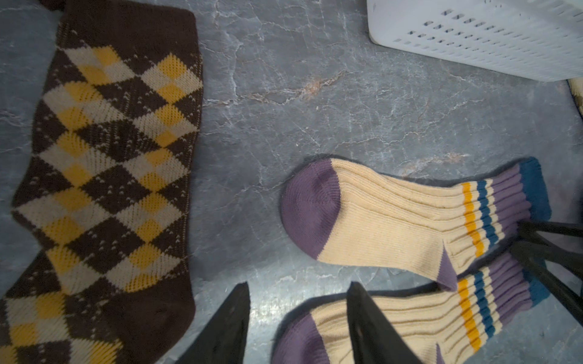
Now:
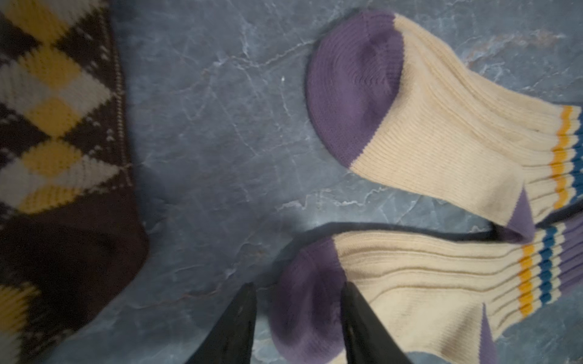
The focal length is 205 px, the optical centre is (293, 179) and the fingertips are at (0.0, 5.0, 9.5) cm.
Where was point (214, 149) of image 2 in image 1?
[237, 243]
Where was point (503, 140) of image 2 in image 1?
[422, 218]
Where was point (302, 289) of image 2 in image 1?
[292, 355]
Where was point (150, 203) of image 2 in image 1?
[194, 281]
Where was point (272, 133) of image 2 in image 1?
[275, 230]
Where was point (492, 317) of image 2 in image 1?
[448, 355]
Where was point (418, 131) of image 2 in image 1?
[360, 225]
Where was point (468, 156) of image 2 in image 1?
[400, 233]
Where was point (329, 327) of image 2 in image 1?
out of view
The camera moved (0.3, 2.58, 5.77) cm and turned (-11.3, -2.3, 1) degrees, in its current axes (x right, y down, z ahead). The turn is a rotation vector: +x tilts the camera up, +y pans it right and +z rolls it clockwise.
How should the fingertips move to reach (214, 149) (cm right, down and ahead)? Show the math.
In image 1: (237, 243)
Lens distortion: small, but non-square pixels can throw off triangulation
Depth ≈ 9.2 cm
Right of the camera = (x − centre x) × depth / focal length = (214 − 293) × 9.2 / 205 = -3.5 cm
Down from the camera = (y − centre y) × depth / focal length = (149 − 179) × 9.2 / 205 = -1.3 cm
Offset = (right, down, depth) − fingertips = (-3.5, -1.3, 9.2) − (0.0, 5.0, 9.5) = (-3.5, -6.3, -0.3) cm
If I closed now, would that point be between the fingertips? no
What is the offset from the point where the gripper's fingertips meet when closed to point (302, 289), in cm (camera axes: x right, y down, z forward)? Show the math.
In image 1: (292, 355)
Lens distortion: small
Corrected for the turn = (292, 355) rotated by (11.3, 2.3, -1) degrees = (302, 294)
Disparity in y = 294 − 289 = 5 px, too small to triangulate
Depth ≈ 10.1 cm
Right of the camera ≈ 0.4 cm
Down from the camera ≈ 5.1 cm
Offset = (right, down, depth) − fingertips = (0.4, 5.1, 10.1) − (0.0, 5.0, 9.5) = (0.4, 0.1, 0.6) cm
If I closed now, would that point be between the fingertips? yes
